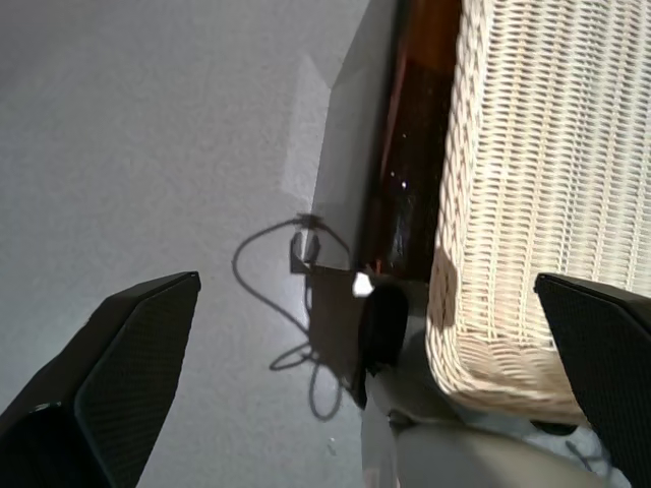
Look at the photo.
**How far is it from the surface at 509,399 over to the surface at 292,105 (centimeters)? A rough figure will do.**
50

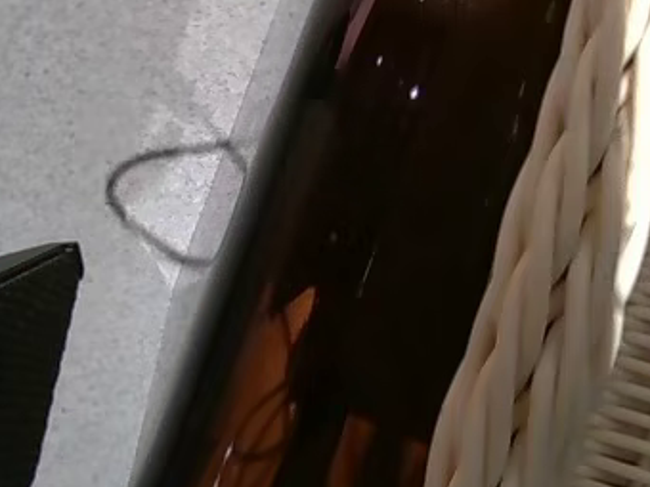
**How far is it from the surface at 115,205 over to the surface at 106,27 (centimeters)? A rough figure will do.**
11

